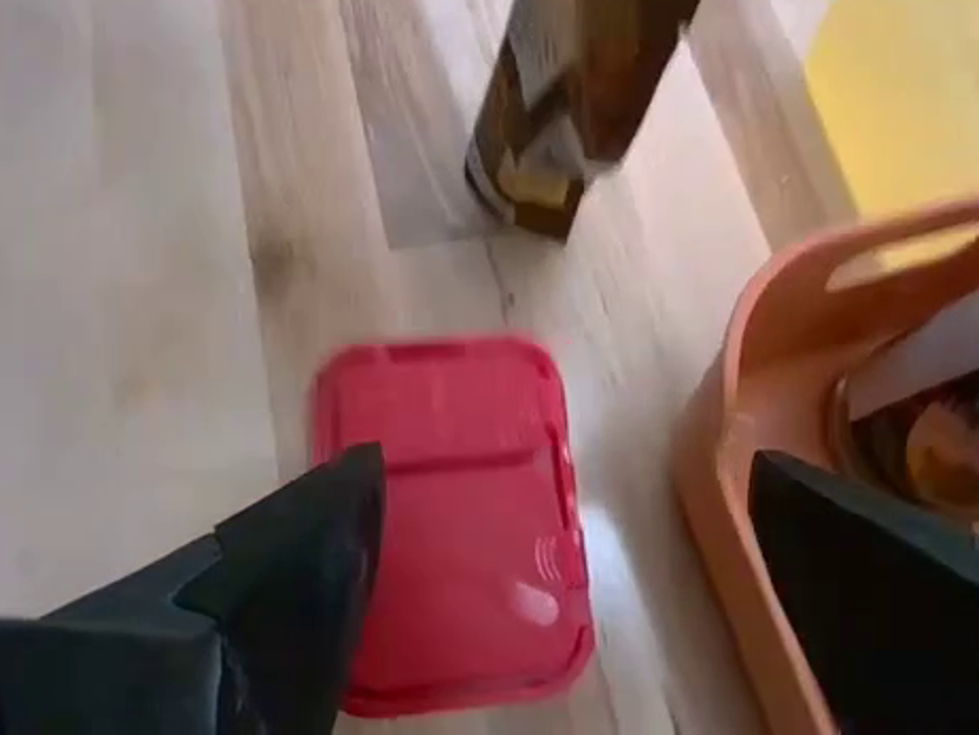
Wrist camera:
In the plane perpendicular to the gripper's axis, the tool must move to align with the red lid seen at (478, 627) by 0.015 m left and 0.028 m down.
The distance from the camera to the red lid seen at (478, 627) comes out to 0.115 m.
